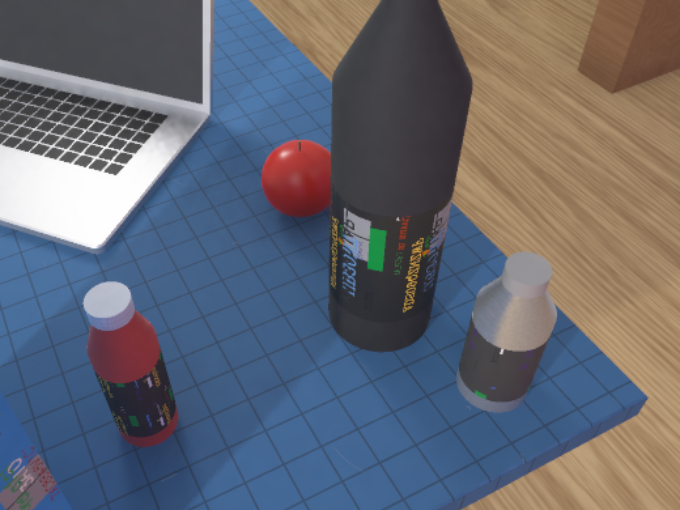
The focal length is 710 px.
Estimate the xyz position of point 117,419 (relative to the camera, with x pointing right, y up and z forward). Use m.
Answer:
(-0.164, -0.121, 0.508)

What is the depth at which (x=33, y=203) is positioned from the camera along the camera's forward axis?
696mm

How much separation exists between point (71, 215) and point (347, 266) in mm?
313

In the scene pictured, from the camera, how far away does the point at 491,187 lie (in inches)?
66.17

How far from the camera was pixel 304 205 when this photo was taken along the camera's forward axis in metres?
0.668

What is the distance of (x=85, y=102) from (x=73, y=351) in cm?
35.3

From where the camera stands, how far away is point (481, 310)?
50.4 centimetres

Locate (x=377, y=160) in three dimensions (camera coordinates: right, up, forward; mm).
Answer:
(23, 60, 452)

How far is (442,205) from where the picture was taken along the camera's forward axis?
0.497 m

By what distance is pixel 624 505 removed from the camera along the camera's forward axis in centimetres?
116.2

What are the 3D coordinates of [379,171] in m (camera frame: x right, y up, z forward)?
(0.025, 0.053, 0.458)

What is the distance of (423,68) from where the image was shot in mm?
419

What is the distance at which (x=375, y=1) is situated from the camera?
89.93 inches

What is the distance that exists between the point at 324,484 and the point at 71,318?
27.1 centimetres

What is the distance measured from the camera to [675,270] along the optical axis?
1.515m

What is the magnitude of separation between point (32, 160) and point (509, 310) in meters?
0.531
